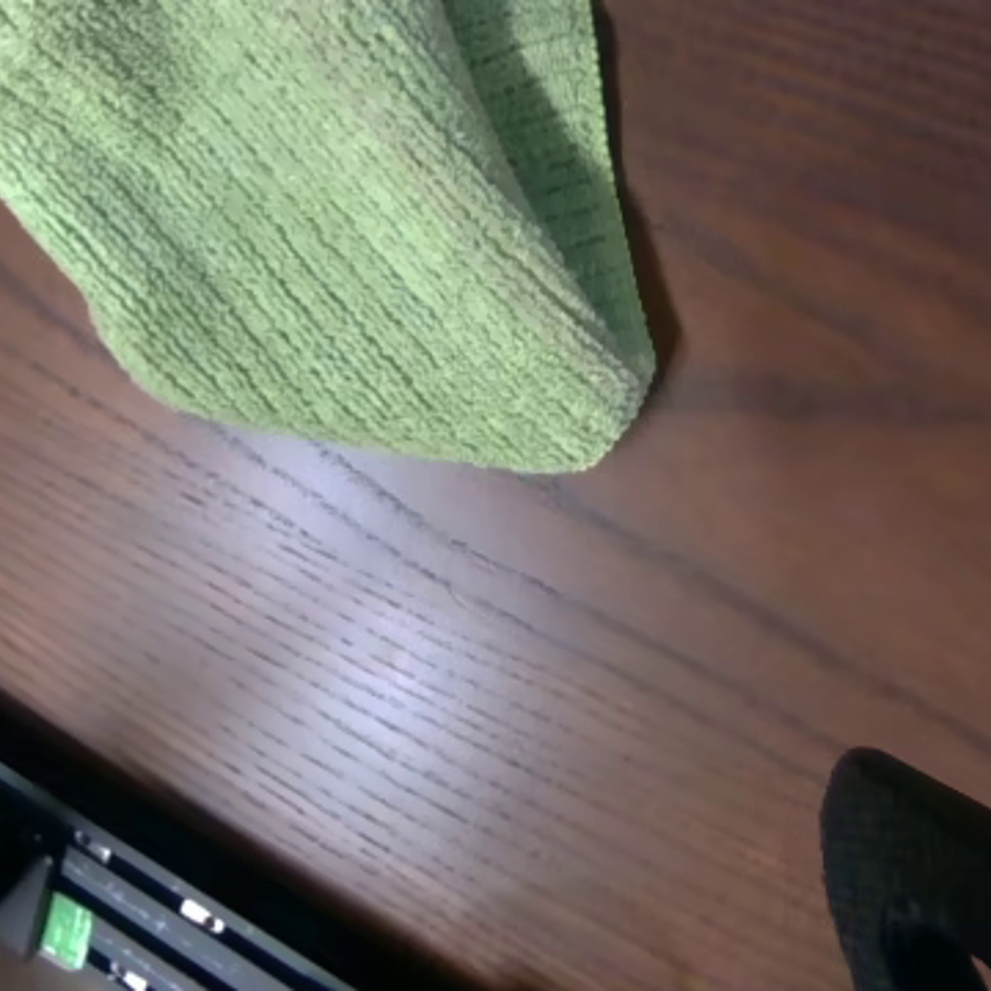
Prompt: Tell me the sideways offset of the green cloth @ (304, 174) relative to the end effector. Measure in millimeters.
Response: Roughly 17 millimeters to the left.

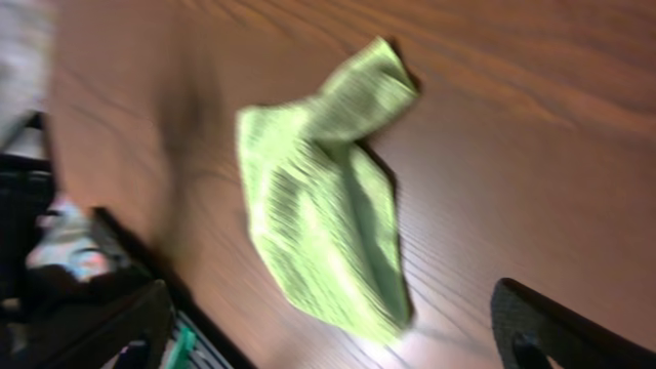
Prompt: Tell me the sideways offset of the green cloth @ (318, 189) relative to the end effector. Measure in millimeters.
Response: Roughly 8 millimeters to the left.

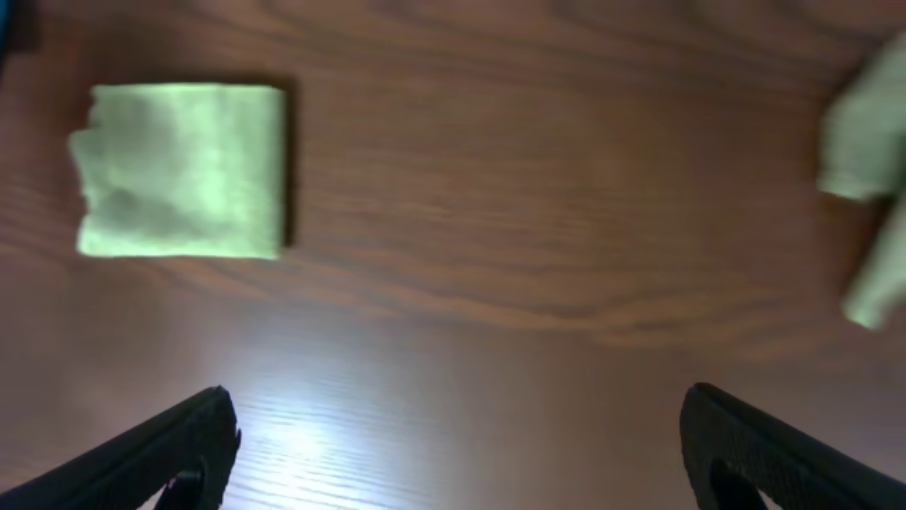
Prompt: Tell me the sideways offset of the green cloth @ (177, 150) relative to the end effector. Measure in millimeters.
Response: Roughly 221 millimeters to the left.

